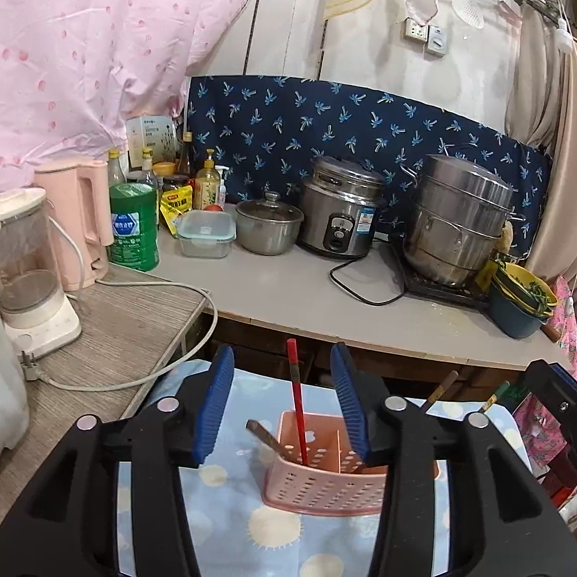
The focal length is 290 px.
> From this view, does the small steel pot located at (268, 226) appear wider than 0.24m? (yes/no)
No.
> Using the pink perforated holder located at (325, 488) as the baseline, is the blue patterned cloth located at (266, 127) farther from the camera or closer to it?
Farther.
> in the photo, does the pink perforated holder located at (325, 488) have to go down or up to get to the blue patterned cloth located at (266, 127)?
Up.
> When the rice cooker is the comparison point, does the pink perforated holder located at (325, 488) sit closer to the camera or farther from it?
Closer.
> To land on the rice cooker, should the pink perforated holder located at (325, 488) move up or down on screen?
Up.
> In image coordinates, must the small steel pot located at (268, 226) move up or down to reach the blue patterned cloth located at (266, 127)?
Up.
